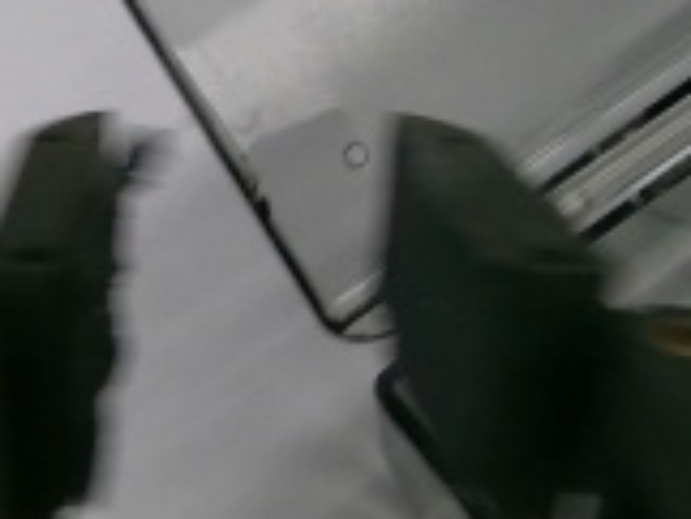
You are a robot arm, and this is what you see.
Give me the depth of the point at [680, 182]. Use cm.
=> 16.8 cm.
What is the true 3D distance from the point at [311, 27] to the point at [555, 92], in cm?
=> 4.8 cm.
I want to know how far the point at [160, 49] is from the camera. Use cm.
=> 18.7 cm.
